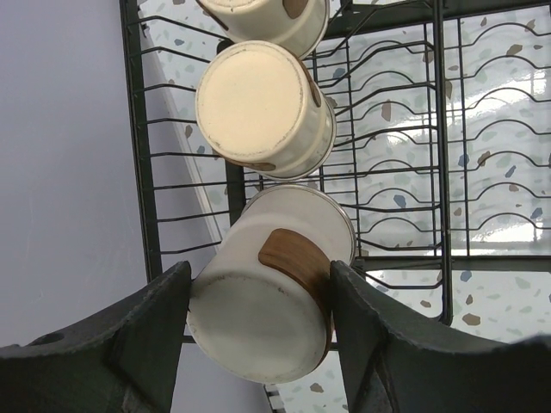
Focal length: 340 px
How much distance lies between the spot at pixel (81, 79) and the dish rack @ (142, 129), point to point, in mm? 219
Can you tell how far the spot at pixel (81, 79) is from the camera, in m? 0.389
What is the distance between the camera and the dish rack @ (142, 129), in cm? 24.3
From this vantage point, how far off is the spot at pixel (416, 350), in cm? 5.9
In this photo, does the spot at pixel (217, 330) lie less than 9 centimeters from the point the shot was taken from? No
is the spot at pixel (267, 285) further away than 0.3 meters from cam No
